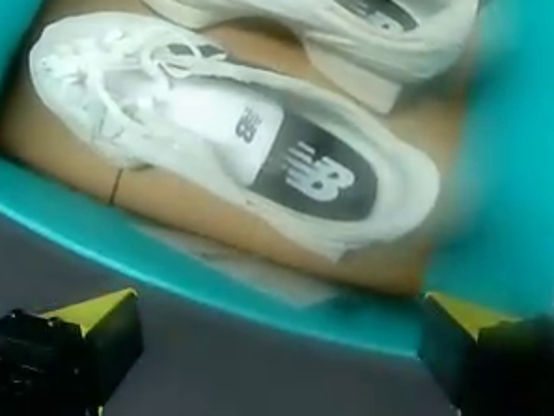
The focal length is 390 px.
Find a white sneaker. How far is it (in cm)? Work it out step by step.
Pixel: (146, 90)
Opposite edges: (206, 187), (258, 69)
Size in pixels = √((258 − 206)² + (187 − 69)²) = 129 px
Physical size ≈ 6.8 cm
Depth = focal length × physical size / size in pixels = 390 × 6.8 / 129 = 20.6 cm
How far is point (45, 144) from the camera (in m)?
0.278
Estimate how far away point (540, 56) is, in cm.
21.7
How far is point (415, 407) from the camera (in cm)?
28.9
